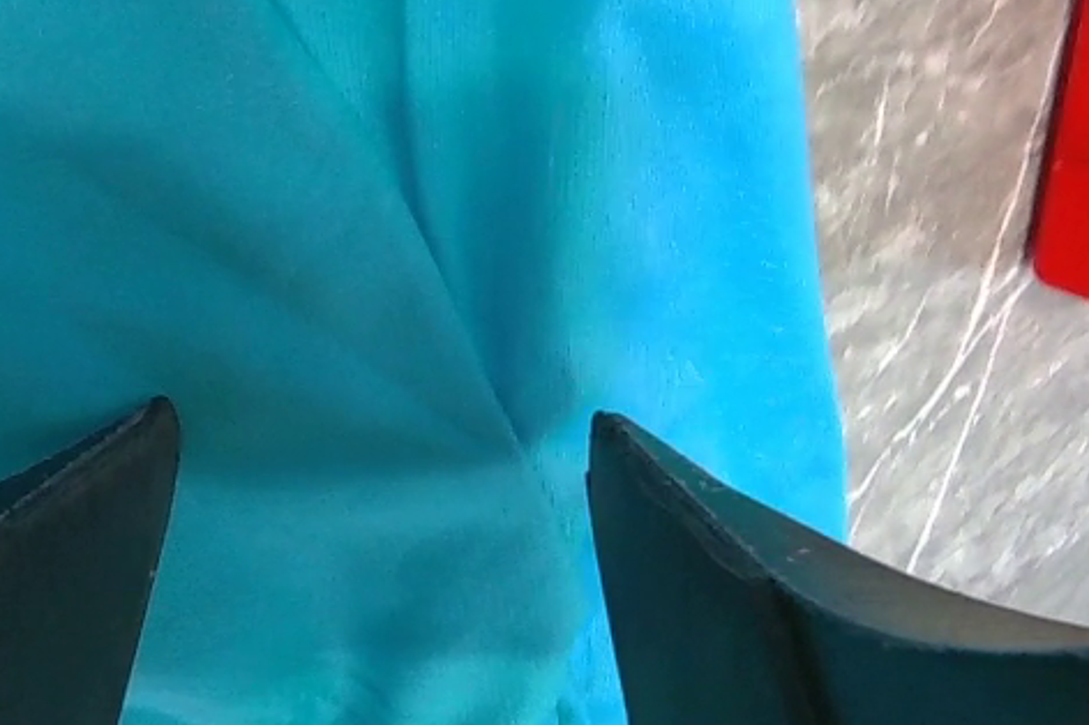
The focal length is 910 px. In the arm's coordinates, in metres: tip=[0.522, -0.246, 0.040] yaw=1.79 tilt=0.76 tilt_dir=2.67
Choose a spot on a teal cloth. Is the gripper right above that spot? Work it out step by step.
Teal cloth: pixel (342, 107)
Going straight down, the gripper lands at: (348, 403)
Error right in the picture ≈ 0.002 m
Error up in the picture ≈ 0.050 m
Picture right, in the arm's axes = (cos(yaw), sin(yaw)) = (cos(1.79), sin(1.79)) = (-0.217, 0.976)
Picture up, in the arm's axes = (-sin(yaw), cos(yaw)) = (-0.976, -0.217)
Move = error right × picture right + error up × picture up = 0.002 × (-0.217, 0.976) + 0.050 × (-0.976, -0.217) = (-0.049, -0.009) m
Goal = tip + move = (0.522, -0.246) + (-0.049, -0.009) = (0.473, -0.255) m
Distance to move = √((-0.049)² + (-0.009)²) = 0.050 m
Lined up (within 0.02 m)? 0.050 ≥ 0.02, so no
